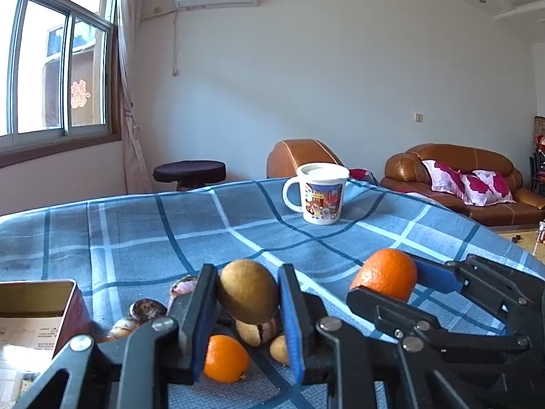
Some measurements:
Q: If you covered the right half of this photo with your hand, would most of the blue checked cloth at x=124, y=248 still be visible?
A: Yes.
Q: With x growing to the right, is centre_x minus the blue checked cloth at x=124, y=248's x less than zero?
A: No.
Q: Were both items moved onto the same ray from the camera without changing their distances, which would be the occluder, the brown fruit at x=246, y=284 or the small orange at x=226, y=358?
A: The brown fruit.
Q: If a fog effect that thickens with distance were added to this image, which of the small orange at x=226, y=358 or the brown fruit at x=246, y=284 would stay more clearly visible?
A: The brown fruit.
